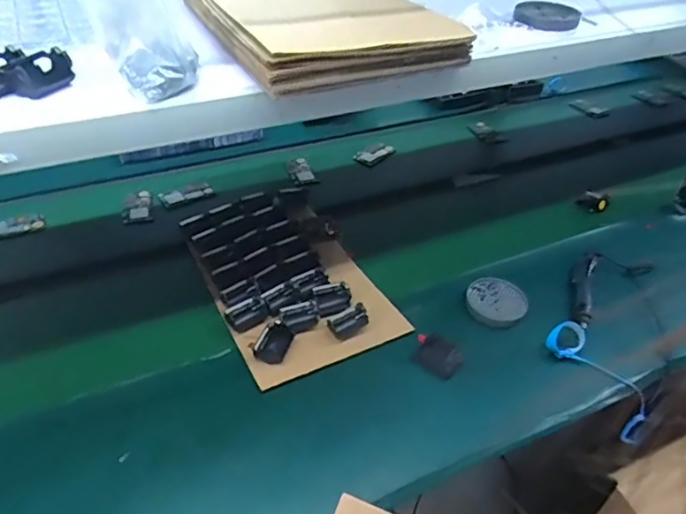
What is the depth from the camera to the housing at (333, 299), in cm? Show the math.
Edge pixels: (310, 300), (349, 288)
True size across the line of sight ≈ 7.8 cm
Apparent size = √((349 − 310)² + (300 − 288)²) = 41 px
Focal length ≈ 540 px
Distance = focal length × true size / apparent size = 540 × 7.8 / 41 = 102.7 cm
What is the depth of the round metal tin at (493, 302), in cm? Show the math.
Edge pixels: (465, 302), (528, 302)
True size across the line of sight ≈ 12.3 cm
Apparent size = 528 − 465 = 63 px
Distance = focal length × true size / apparent size = 540 × 12.3 / 63 = 105.4 cm
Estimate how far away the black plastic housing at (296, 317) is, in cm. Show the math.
Edge pixels: (279, 319), (317, 308)
True size across the line of sight ≈ 7.4 cm
Apparent size = √((317 − 279)² + (319 − 308)²) = 40 px
Distance = focal length × true size / apparent size = 540 × 7.4 / 40 = 99.9 cm
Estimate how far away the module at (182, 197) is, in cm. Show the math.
Edge pixels: (160, 203), (212, 188)
True size across the line of sight ≈ 13.4 cm
Apparent size = √((212 − 160)² + (203 − 188)²) = 54 px
Distance = focal length × true size / apparent size = 540 × 13.4 / 54 = 134.0 cm
